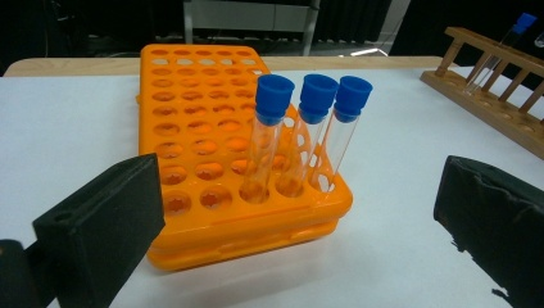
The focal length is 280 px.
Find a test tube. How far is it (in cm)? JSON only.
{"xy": [275, 86], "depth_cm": 12.0}
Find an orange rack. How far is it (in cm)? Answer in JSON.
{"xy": [199, 78], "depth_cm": 25.8}
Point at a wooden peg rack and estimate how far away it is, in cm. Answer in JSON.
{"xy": [508, 118], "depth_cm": 37.3}
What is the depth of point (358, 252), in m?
0.200
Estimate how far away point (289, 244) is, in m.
0.196
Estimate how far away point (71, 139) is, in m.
0.244
